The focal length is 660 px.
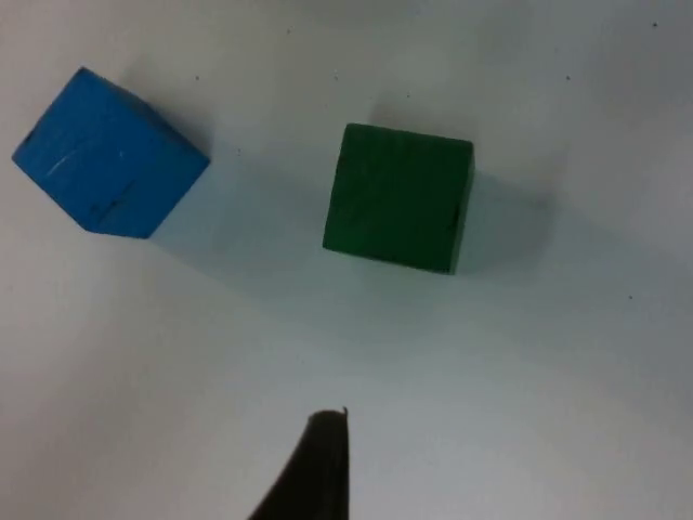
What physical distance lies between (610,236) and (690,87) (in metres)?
0.068

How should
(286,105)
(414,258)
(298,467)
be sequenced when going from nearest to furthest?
(298,467) → (414,258) → (286,105)

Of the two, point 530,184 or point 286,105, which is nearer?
point 530,184

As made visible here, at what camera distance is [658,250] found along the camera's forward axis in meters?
0.269

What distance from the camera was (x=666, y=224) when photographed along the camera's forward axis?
0.269 metres

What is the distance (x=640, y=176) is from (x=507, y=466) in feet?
0.432

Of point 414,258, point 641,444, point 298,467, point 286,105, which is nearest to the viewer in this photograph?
point 298,467

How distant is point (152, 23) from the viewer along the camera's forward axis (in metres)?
0.320

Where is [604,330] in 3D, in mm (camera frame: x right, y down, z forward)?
(106, 21, 272)

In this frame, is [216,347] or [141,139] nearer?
[141,139]

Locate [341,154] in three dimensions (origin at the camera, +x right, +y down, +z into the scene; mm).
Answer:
(-1, -47, 250)

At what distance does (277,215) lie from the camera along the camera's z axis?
303mm

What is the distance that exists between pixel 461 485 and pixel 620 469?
64 millimetres

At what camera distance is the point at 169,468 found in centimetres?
30.9

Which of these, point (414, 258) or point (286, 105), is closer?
point (414, 258)

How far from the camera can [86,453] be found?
12.53 inches

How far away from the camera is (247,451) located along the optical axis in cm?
30.2

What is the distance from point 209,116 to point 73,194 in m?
0.075

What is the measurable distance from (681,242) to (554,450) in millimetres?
99

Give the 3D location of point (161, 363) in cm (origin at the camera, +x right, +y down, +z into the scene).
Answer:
(-8.6, 4.0, 31.2)

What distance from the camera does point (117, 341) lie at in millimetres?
317

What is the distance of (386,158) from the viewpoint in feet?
0.808

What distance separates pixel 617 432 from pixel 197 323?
188mm
